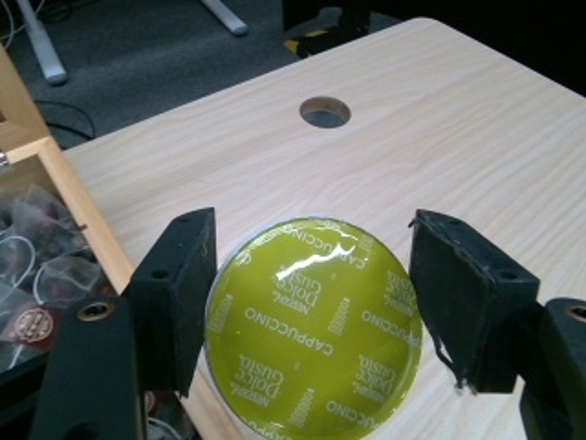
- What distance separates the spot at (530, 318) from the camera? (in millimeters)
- Somewhere near 71 millimeters.
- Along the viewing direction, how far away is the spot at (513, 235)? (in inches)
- The camera is 11.9 inches from the spot at (513, 235).
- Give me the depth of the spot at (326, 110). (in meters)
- The depth is 0.392 meters.
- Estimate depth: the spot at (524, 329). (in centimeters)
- About 7.0 centimeters from the camera.
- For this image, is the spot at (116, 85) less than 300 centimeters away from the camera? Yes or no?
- Yes
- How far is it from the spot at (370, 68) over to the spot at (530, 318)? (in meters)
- Straight line: 0.405 meters.
